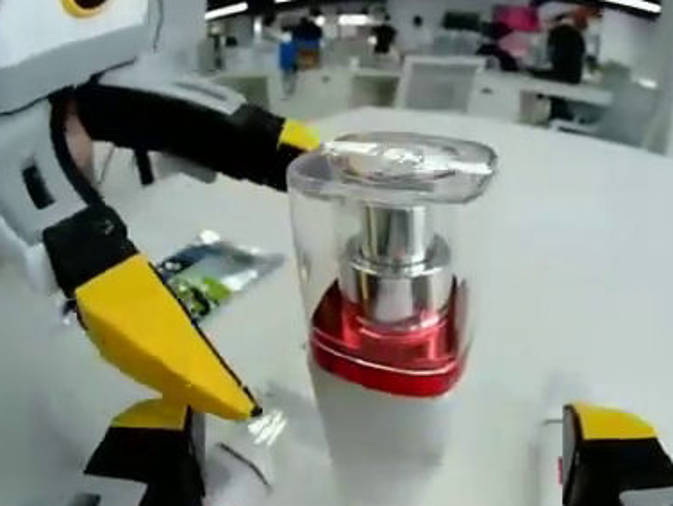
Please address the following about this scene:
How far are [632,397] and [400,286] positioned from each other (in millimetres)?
219

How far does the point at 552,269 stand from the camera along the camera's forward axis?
0.31m

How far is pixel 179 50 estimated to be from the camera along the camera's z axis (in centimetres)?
342.7

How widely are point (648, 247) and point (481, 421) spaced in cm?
31.5

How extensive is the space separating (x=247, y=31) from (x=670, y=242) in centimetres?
503.3

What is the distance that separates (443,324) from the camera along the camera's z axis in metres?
0.08

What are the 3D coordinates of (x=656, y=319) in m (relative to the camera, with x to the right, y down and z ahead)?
(0.261, 0.061, 0.228)

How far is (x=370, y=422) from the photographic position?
0.09m

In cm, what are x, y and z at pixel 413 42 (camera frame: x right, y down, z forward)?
(83.5, -243.9, 383.2)

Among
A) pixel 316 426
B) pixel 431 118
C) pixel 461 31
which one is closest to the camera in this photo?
pixel 316 426

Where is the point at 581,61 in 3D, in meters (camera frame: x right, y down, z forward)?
(2.465, -1.963, 2.923)

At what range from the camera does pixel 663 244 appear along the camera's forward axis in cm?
32.1

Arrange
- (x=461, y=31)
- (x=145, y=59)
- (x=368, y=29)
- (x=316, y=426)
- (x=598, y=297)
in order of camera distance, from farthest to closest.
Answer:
1. (x=368, y=29)
2. (x=461, y=31)
3. (x=598, y=297)
4. (x=316, y=426)
5. (x=145, y=59)

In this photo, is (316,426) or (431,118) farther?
(431,118)

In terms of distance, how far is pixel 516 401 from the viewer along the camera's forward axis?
0.20 metres

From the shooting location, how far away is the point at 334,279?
8.2 cm

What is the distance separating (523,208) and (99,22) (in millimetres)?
455

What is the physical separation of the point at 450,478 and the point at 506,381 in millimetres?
77

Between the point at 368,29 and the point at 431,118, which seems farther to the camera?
the point at 368,29

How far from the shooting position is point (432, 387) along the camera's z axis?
7.7cm

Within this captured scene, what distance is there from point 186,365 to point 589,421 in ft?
0.35

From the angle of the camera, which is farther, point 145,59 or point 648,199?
point 648,199

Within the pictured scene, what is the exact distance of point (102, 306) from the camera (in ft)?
0.25
